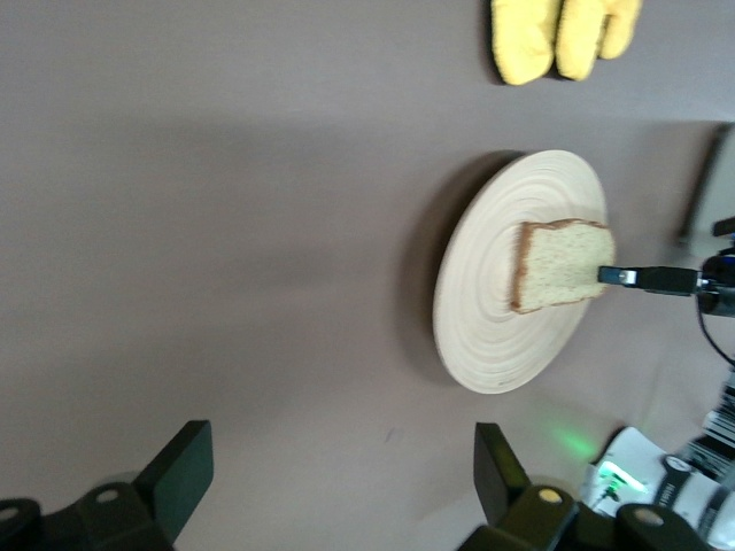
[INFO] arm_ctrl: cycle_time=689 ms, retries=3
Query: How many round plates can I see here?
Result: There is one round plate.
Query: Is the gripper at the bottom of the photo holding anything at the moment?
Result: No, nothing is between its dark jaws.
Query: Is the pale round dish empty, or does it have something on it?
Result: It isn't empty; what looks like a slice of bread is sitting on it.
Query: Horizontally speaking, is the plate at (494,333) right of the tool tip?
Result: Yes
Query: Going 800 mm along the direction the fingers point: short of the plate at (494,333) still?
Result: No
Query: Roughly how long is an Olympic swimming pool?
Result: An Olympic swimming pool is 50 metres long.
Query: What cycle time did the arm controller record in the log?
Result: The log recorded a cycle time of 689 ms.
